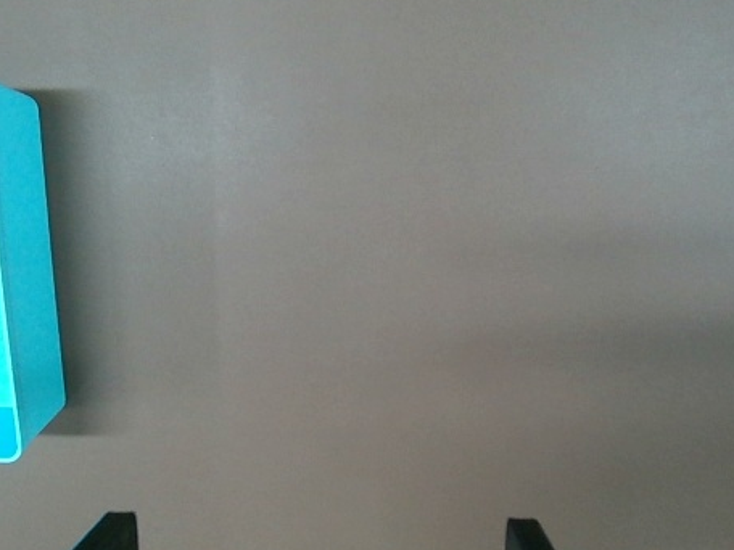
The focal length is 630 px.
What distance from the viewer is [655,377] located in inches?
23.74

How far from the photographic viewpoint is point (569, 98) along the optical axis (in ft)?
1.859

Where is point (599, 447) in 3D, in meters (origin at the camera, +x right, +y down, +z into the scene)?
(0.233, 0.174, 0.614)

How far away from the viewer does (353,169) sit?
1.897 ft

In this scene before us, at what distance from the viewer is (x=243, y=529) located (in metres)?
0.633

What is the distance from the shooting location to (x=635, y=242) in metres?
0.584

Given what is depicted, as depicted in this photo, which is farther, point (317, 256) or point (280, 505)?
point (280, 505)

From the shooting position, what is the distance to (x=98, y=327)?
0.604 m

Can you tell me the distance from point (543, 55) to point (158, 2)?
0.341 m

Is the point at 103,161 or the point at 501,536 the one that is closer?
the point at 103,161

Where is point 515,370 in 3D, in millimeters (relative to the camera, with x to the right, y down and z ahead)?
(145, 94, 604)

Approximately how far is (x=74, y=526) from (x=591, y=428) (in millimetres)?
544

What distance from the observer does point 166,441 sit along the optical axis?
620 mm

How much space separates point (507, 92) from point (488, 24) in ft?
0.195

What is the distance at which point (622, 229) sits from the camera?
583mm

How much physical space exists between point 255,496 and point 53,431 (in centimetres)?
21.5

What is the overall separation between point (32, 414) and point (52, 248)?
15.7 centimetres

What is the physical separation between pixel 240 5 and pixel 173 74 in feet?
0.279

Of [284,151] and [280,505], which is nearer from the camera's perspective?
[284,151]

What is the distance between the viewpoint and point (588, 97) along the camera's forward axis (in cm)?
56.6

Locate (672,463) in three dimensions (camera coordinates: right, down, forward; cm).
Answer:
(30.7, 19.1, 61.5)
